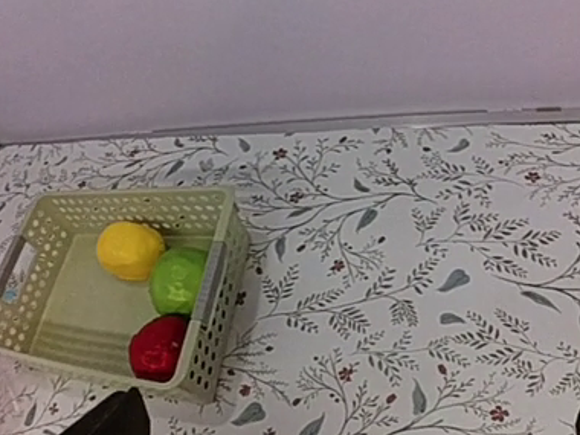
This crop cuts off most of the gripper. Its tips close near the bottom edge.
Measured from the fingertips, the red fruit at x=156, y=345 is three hundred seventy-seven millimetres away.
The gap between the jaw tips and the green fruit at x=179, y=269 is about four hundred five millimetres.
